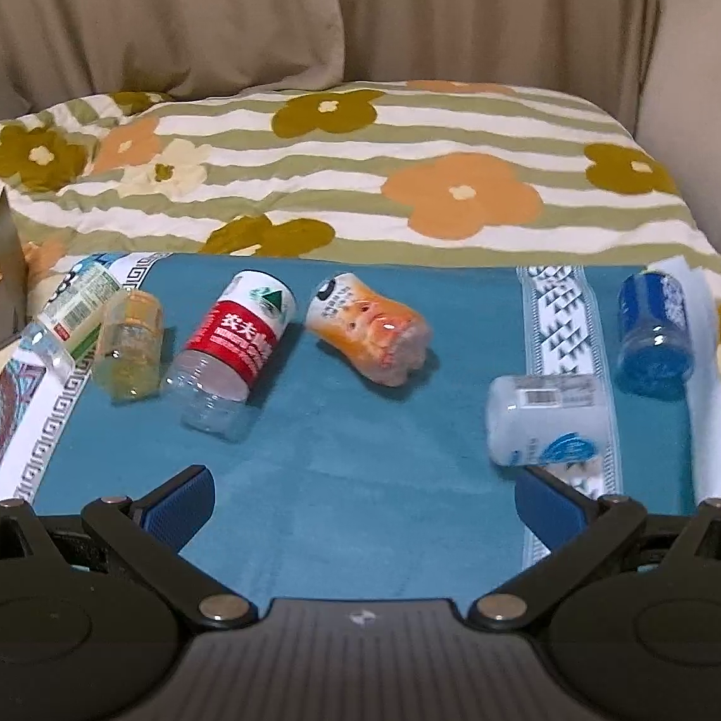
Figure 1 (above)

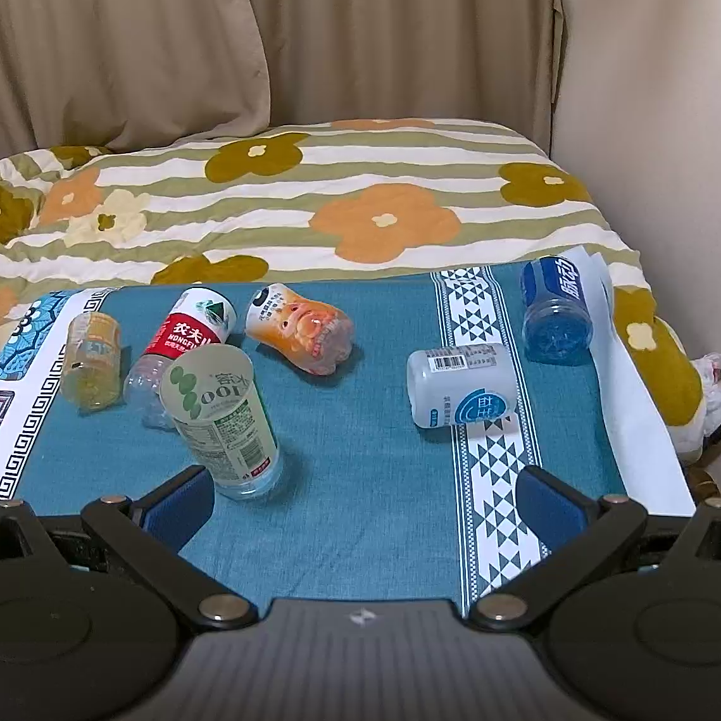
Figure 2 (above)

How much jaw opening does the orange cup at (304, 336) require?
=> Measured across, the orange cup at (304, 336) comes to 0.054m.
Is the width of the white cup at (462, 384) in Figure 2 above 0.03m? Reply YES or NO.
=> YES.
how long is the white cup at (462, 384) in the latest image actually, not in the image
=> A ruler laid along the white cup at (462, 384) in the latest image would read about 0.081m.
